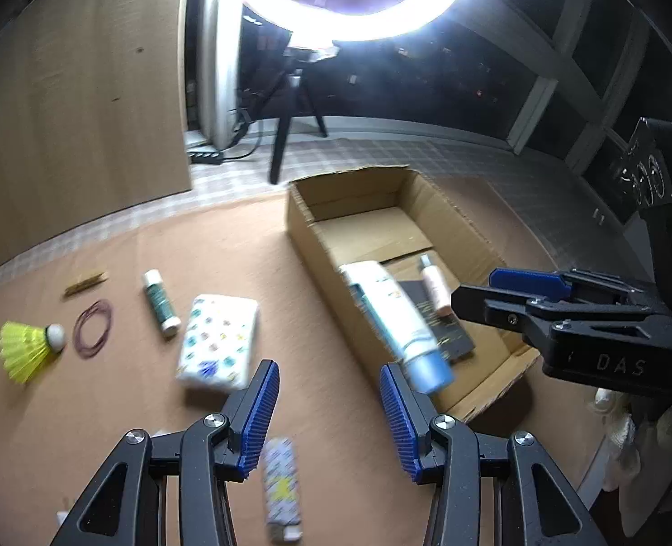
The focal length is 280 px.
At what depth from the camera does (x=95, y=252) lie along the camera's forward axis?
241mm

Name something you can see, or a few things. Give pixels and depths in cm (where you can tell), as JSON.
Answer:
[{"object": "patterned lighter", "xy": [283, 488], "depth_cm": 14.8}, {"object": "yellow shuttlecock", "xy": [28, 350]}, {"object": "green-labelled bottle", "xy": [161, 305], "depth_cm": 21.0}, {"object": "patterned tissue pack", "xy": [218, 343], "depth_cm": 18.9}, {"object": "brown mat", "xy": [102, 415]}]

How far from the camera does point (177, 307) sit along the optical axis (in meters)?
0.23

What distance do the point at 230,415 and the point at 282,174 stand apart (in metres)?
0.36

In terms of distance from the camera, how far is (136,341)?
7.78 inches

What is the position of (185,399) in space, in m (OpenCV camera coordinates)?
(-0.120, 0.099, 0.181)

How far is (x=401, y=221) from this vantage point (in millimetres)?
347

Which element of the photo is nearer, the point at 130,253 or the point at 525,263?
the point at 130,253

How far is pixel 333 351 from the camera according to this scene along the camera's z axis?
0.762 feet

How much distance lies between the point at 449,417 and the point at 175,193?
0.39 meters

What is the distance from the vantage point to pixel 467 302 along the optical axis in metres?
0.14

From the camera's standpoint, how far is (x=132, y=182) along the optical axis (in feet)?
0.91

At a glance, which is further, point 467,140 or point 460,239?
point 467,140

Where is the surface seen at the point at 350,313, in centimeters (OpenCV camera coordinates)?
(1.2, 3.2, 21.5)

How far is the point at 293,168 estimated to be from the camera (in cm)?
39.4

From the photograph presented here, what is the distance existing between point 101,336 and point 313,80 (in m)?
0.51

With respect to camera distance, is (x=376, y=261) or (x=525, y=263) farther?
(x=525, y=263)

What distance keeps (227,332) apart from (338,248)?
15.1 cm
